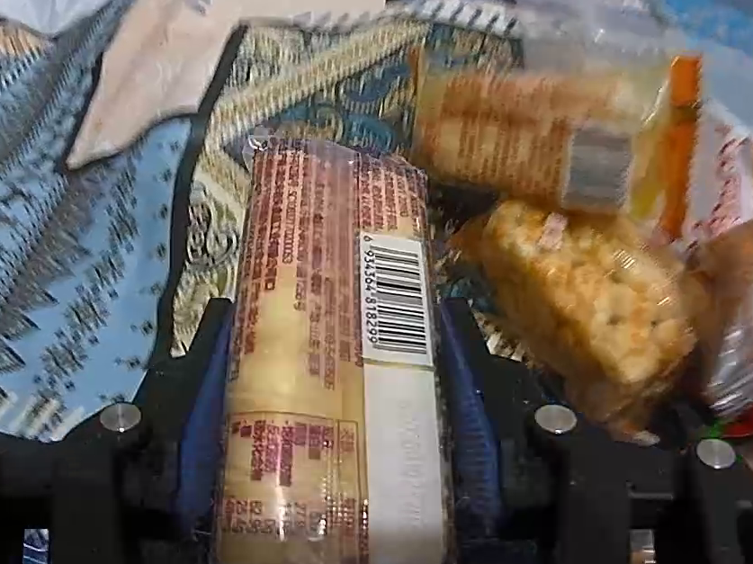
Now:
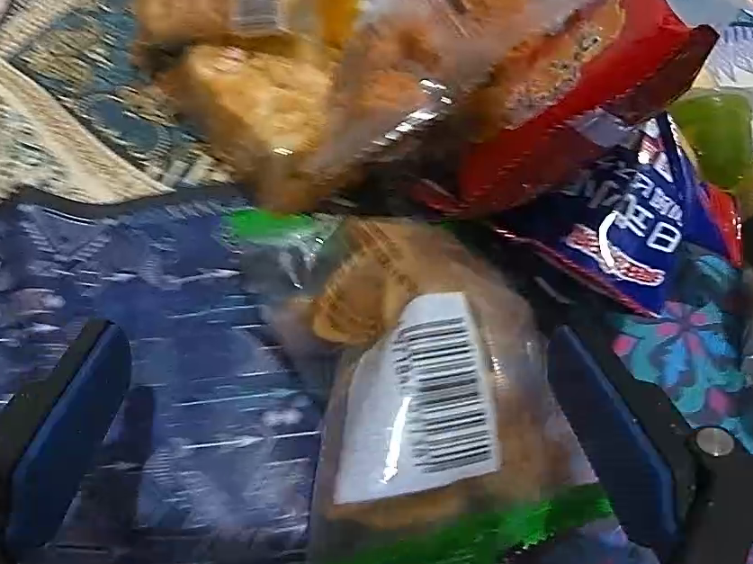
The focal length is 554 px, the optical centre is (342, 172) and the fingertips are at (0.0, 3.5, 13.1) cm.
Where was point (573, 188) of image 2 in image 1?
out of view
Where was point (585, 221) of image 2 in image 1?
out of view
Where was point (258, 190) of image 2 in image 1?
[570, 392]
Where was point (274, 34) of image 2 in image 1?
[608, 213]
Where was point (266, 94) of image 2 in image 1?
[602, 293]
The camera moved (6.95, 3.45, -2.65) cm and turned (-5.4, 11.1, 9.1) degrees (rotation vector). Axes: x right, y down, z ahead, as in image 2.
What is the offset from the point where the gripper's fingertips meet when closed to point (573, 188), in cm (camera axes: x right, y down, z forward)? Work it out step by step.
Same point in image 1: out of view, so can't triangulate
Estimated depth ≈ 15.2 cm
Right of the camera ≈ 6.7 cm
Down from the camera ≈ 0.5 cm
Offset = (right, down, depth) - fingertips = (6.7, 0.5, 15.2) - (0.0, 3.5, 13.1) = (6.7, -3.0, 2.1) cm
Would the fingertips close on that exact spot? no
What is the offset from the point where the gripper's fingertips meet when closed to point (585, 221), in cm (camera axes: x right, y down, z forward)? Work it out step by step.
Same point in image 1: out of view, so can't triangulate
Estimated depth ≈ 14.6 cm
Right of the camera ≈ 6.9 cm
Down from the camera ≈ 1.4 cm
Offset = (right, down, depth) - fingertips = (6.9, 1.4, 14.6) - (0.0, 3.5, 13.1) = (6.9, -2.1, 1.5) cm
Would the fingertips close on that exact spot? no
